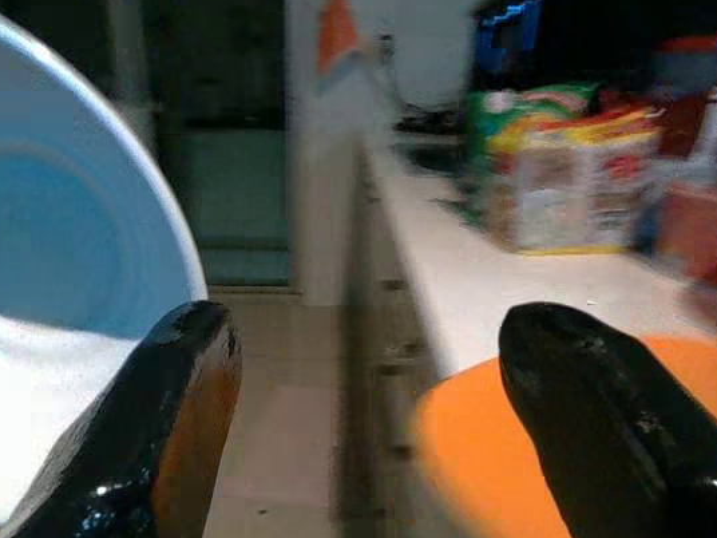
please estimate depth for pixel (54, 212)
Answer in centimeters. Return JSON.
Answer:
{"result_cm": 18.1}
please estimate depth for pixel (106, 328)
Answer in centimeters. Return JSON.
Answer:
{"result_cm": 19.9}
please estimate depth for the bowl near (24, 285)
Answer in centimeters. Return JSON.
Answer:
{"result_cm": 19.6}
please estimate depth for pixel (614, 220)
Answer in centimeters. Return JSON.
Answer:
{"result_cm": 55.2}
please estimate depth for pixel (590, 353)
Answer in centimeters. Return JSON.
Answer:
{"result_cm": 7.6}
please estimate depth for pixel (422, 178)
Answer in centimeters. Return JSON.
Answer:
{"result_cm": 92.7}
